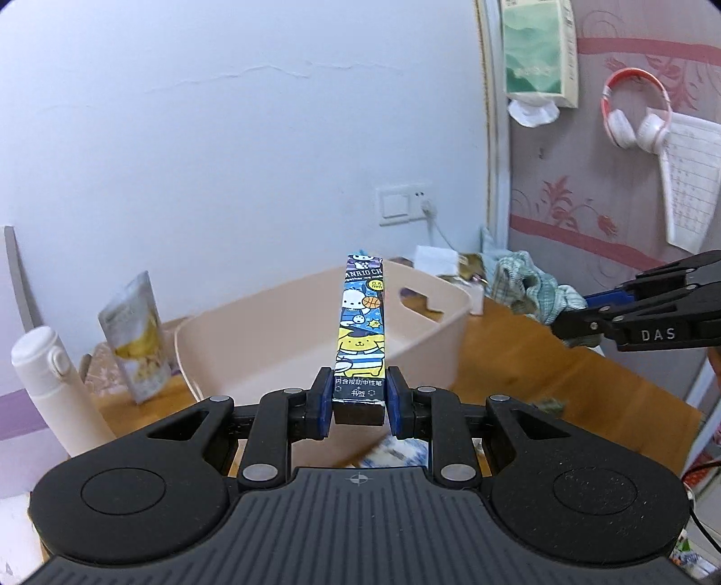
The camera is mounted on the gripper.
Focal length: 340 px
Query: I need to know which is nearer the camera, point column 202, row 420 or point column 312, row 79.
Result: point column 202, row 420
Query: What's the depth to point column 508, row 432? Give it in cm. Leave out the unit.
Result: 7.4
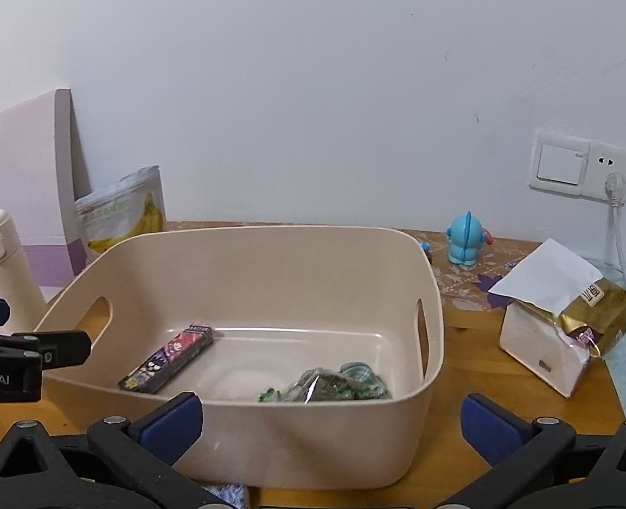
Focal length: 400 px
Query: I need to know which is nearer the camera, point column 600, row 464 or point column 299, row 100.
Result: point column 600, row 464
Query: What's the depth to point column 256, row 43? Give it in cm. Leave out the unit.
Result: 53.2
